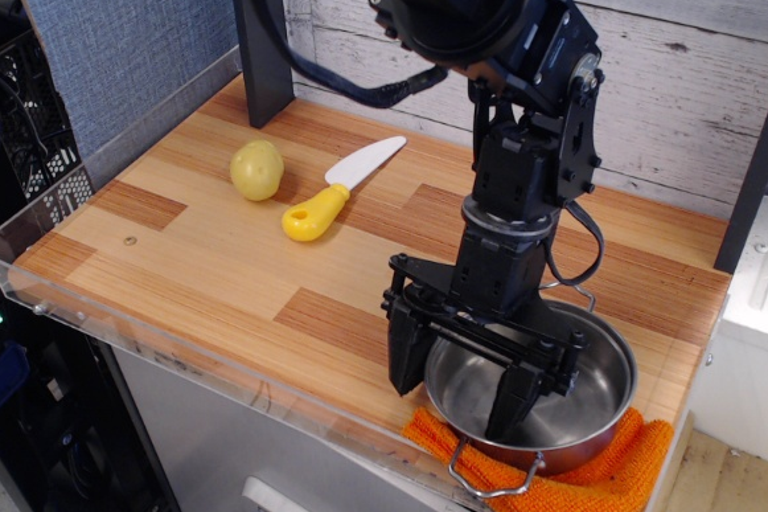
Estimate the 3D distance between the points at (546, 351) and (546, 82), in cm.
12.7
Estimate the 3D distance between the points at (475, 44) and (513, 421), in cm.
18.8
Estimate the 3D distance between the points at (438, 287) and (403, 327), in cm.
2.8
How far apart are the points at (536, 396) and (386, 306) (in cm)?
8.7
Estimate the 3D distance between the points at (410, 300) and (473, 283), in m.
0.04
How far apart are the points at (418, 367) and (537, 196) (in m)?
0.12
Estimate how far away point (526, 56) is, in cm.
28.4
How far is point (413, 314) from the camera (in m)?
0.38
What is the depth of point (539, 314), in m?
0.37
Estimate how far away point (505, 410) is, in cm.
37.2
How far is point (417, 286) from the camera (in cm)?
39.3
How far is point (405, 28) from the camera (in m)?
0.26
